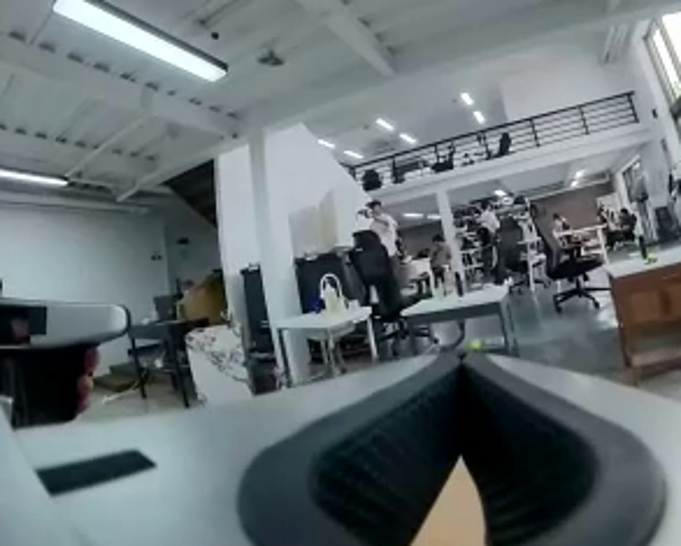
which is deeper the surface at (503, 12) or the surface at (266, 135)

Looks like the surface at (266, 135).

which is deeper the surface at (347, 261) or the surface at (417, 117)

Looks like the surface at (417, 117).

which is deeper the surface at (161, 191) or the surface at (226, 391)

Looks like the surface at (161, 191).

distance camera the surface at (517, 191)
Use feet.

Approximately 16.7 feet.

